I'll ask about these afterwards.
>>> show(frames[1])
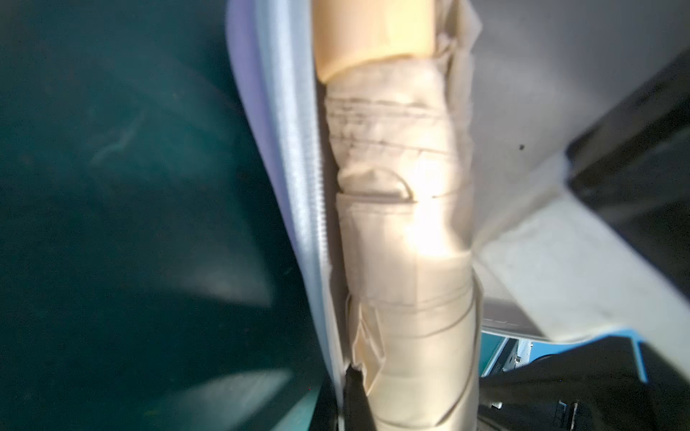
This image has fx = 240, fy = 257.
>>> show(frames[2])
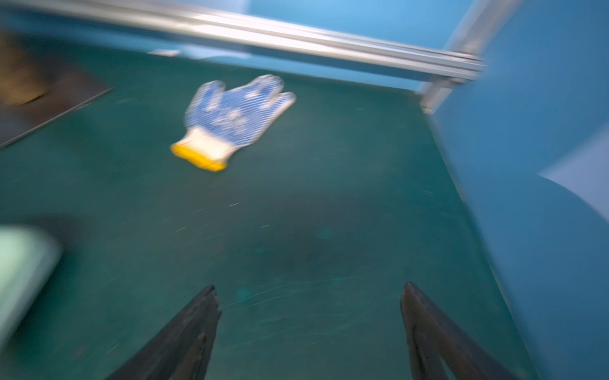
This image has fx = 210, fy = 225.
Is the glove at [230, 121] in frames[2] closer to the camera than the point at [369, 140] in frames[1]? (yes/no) no
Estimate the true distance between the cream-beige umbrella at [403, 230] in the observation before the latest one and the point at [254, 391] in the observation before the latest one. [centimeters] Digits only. 6.8
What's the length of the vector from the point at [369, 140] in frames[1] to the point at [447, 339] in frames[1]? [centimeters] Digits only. 6.2
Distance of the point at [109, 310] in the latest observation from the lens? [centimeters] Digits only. 21.0
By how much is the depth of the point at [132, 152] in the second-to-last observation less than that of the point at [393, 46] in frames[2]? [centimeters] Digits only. 34.6
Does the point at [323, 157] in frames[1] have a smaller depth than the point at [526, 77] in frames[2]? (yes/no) yes
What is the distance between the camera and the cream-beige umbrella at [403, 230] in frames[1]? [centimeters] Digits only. 6.0
